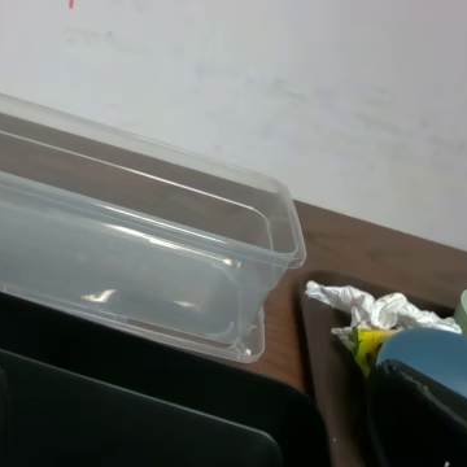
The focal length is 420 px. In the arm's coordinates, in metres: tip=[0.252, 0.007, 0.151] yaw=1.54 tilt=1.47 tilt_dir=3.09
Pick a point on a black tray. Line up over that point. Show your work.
Black tray: at (94, 376)
Going straight down, the gripper lands: below the image
Error right in the image ≈ -0.016 m
Error up in the image ≈ 0.122 m
Image right, in the arm's axes = (cos(yaw), sin(yaw)) = (cos(1.54), sin(1.54)) = (0.031, 1.000)
Image up, in the arm's axes = (-sin(yaw), cos(yaw)) = (-1.000, 0.031)
Move = error right × image right + error up × image up = -0.016 × (0.031, 1.000) + 0.122 × (-1.000, 0.031) = (-0.122, -0.012) m
New position = tip + move = (0.252, 0.007) + (-0.122, -0.012) = (0.130, -0.005) m
Distance to move = √((-0.122)² + (-0.012)²) = 0.123 m
Lined up before moving (within 0.02 m)? 0.123 ≥ 0.02, so no
